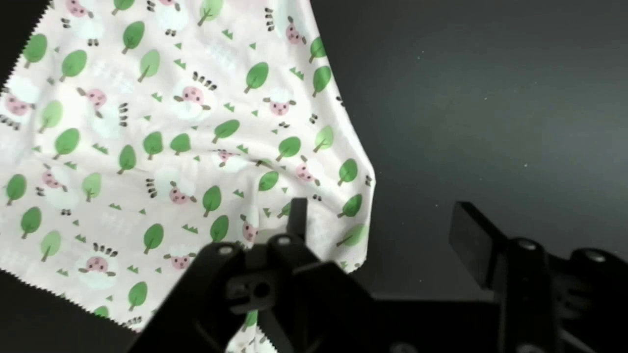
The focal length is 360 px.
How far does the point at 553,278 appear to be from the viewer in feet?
0.322

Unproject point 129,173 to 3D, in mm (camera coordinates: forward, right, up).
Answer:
(241, -125, 3)

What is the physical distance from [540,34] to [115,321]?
36.0cm

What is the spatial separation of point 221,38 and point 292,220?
0.498 ft

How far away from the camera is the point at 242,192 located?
240 mm

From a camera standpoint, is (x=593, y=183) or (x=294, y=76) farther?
(x=593, y=183)

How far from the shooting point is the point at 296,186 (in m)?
0.241

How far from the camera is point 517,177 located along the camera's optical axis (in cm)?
25.9

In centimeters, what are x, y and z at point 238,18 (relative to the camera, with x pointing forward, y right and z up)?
(23.1, -5.0, 10.3)

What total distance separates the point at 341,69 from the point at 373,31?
0.033m

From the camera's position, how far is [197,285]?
0.319 feet

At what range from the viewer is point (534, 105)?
0.832 feet

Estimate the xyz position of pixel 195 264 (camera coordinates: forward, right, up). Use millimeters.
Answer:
(107, -36, -26)

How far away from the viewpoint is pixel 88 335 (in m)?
0.258

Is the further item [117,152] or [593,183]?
[593,183]

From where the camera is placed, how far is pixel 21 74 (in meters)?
0.229

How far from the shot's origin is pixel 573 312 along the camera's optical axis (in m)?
0.115

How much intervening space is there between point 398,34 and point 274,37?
83mm

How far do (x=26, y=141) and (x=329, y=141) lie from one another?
7.68 inches

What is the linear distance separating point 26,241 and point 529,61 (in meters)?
0.361
